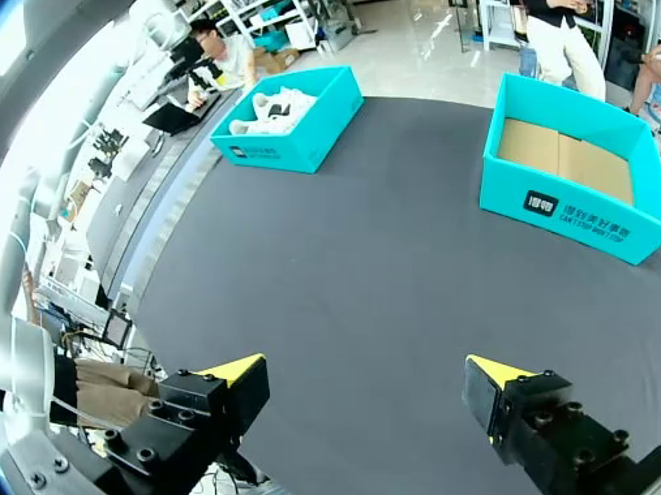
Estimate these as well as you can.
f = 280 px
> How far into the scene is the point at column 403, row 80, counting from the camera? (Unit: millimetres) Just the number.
2018
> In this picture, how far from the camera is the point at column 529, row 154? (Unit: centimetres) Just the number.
45.2
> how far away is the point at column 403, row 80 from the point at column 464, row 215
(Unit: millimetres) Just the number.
2129
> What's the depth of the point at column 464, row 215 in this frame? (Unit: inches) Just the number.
18.3
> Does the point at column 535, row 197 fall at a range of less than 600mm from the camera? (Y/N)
Y
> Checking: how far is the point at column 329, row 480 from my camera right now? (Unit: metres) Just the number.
0.355
